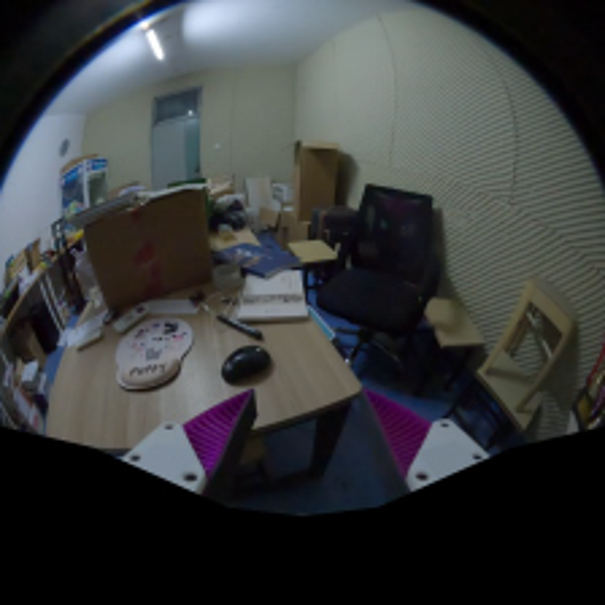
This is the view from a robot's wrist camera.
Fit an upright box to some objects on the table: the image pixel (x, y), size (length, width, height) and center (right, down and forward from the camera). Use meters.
- black computer mouse: [249, 360], [0.096, 0.050, 0.036], [-0.115, 0.122, 0.446] m

